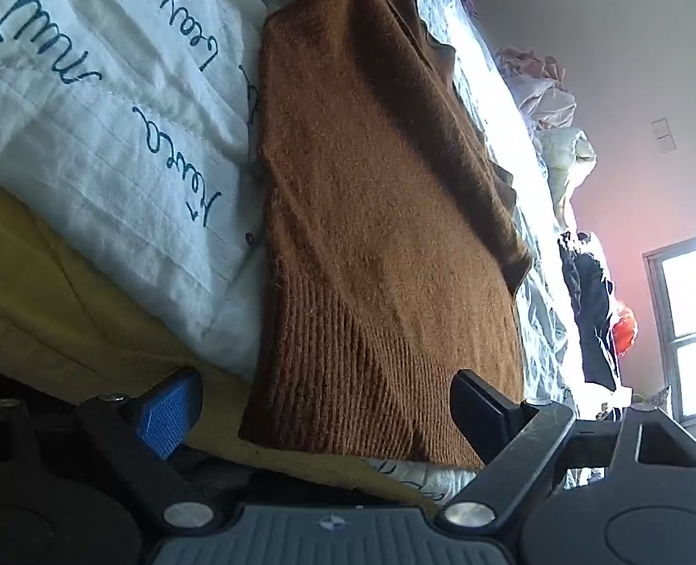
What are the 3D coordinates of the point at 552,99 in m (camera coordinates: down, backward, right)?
(-0.550, -1.286, 0.627)

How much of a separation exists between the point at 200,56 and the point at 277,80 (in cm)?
4.1

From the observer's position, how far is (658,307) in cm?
229.0

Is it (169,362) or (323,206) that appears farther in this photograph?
(323,206)

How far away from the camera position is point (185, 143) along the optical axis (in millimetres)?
144

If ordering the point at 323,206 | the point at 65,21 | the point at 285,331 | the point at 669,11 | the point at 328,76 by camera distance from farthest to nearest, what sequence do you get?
the point at 669,11, the point at 328,76, the point at 323,206, the point at 285,331, the point at 65,21

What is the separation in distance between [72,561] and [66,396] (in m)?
0.107

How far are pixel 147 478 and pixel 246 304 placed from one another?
0.094 meters

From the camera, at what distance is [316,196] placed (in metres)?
0.197

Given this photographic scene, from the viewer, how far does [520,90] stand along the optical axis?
118.5 cm

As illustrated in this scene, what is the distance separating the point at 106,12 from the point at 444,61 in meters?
0.497

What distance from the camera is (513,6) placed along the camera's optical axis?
2183 mm

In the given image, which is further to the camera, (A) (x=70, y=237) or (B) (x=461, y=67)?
(B) (x=461, y=67)

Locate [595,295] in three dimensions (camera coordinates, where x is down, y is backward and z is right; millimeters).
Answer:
(45, -1272, 725)

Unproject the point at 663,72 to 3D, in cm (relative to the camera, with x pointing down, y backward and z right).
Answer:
(-108.2, -194.6, 168.5)

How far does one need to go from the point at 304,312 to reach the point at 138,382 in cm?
6.2

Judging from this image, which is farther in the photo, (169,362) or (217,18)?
(217,18)

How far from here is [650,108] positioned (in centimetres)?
203.6

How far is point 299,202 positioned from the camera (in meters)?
0.184

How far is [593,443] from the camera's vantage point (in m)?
0.084

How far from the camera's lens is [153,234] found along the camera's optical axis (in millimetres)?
129

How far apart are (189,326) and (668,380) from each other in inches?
116.23

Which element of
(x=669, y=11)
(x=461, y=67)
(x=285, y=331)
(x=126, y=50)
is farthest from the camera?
(x=669, y=11)
